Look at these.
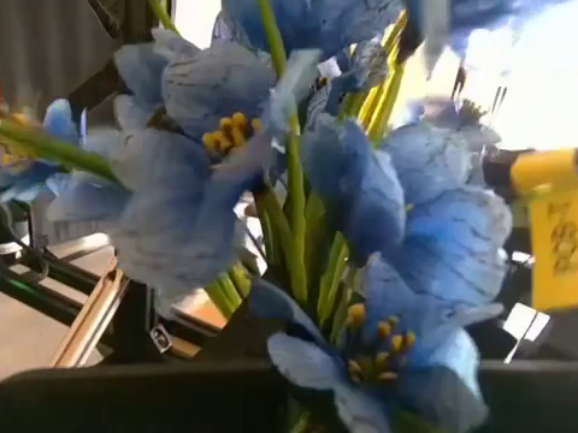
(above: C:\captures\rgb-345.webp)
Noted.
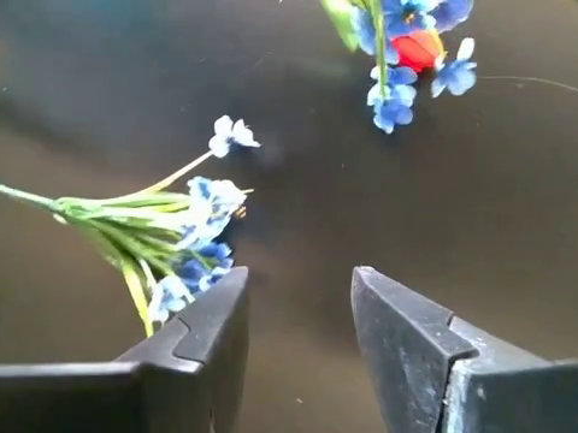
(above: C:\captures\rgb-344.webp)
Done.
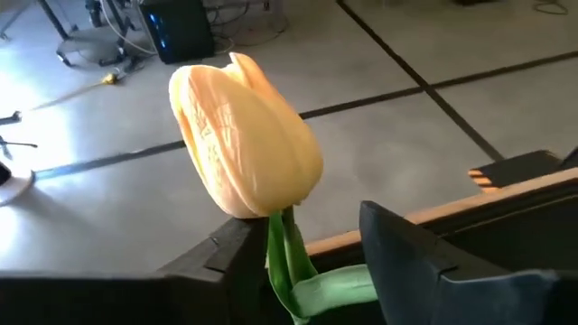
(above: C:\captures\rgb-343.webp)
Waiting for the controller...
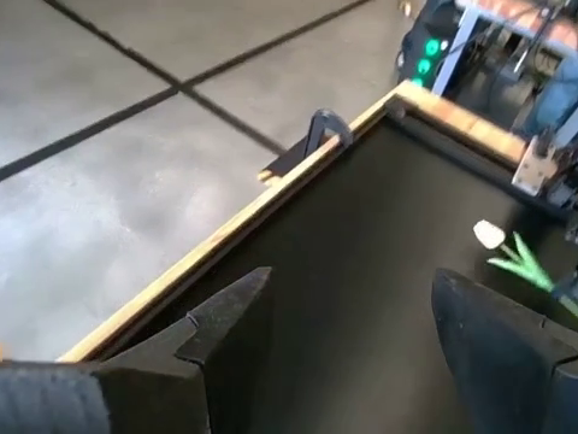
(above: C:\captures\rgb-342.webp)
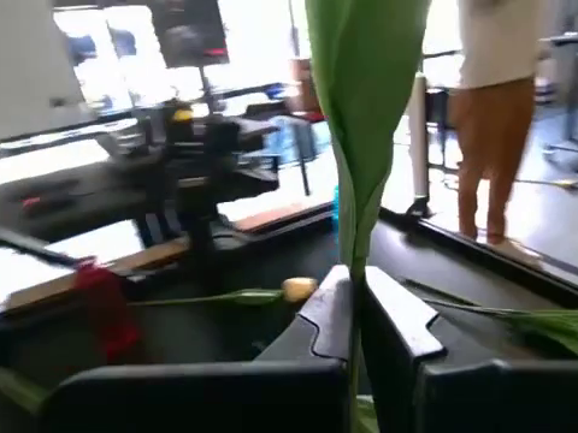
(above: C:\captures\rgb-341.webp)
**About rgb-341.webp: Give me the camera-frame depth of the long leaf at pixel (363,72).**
Depth: 8.9 centimetres.

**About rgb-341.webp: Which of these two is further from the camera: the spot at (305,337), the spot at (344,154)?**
The spot at (344,154) is farther.

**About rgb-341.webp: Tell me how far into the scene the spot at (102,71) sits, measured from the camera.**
Maybe 279.8 centimetres.

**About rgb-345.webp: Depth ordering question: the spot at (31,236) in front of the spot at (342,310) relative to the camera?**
no

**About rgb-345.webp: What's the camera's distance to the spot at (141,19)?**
28.2 centimetres.

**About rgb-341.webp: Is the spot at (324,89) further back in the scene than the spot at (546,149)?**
no

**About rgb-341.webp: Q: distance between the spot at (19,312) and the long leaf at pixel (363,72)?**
About 80.0 centimetres.

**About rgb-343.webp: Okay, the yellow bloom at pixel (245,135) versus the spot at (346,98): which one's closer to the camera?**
It's the yellow bloom at pixel (245,135).

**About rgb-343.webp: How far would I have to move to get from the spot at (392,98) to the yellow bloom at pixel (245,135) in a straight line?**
Somewhere around 215.3 centimetres.

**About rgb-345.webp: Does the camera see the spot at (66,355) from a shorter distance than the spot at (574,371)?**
no

